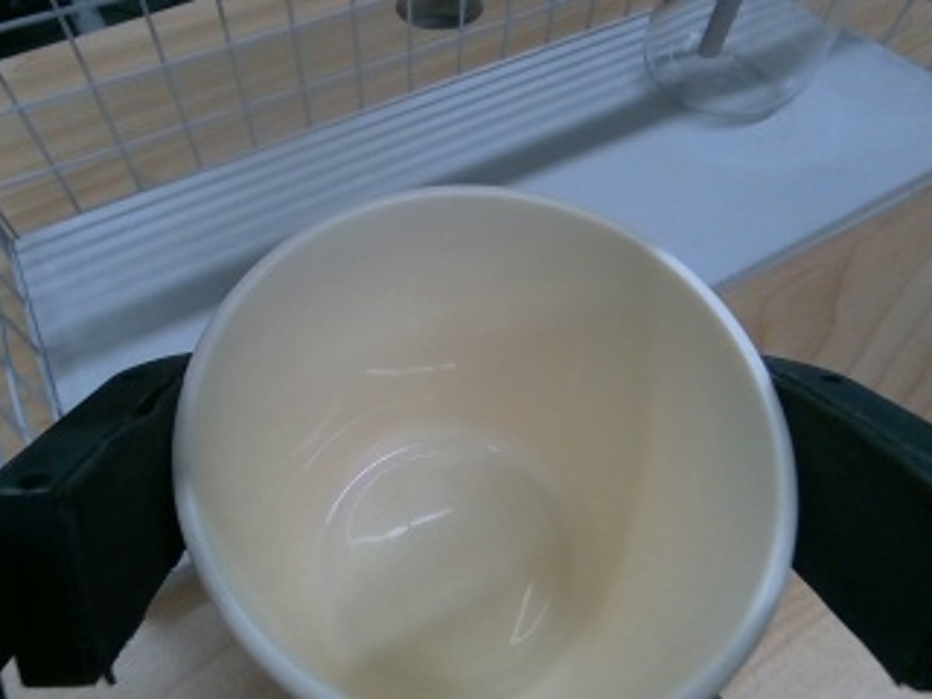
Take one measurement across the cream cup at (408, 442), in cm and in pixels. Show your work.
True size ≈ 7.8 cm
Edges: (176, 442), (790, 442)
Size in pixels = 790 - 176 = 614 px
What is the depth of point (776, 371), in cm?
8.6
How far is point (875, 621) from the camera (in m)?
0.07
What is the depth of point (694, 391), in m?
0.09
